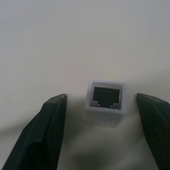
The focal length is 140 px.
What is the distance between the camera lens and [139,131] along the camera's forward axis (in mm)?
90

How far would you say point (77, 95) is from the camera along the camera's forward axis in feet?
0.340

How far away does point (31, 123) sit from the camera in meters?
0.067

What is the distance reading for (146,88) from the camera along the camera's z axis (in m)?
0.103

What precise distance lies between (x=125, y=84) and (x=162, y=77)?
30 millimetres

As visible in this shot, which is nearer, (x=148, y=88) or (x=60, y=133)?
(x=60, y=133)

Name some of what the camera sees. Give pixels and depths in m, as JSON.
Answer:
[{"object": "white coupler", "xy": [105, 102], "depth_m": 0.079}]

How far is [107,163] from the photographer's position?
0.084 meters

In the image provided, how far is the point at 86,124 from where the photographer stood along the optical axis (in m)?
0.095

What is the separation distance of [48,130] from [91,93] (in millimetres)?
31

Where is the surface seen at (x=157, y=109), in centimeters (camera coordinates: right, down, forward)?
(3.8, 1.3, 7.1)

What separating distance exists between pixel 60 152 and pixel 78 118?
2.4cm

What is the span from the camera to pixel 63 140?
0.300 ft

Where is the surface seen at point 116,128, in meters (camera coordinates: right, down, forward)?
(0.021, 0.029, 0.093)

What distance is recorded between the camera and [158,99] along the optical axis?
0.269 feet

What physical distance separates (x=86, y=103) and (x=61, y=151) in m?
0.037

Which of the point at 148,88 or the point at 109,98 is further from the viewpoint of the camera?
the point at 148,88
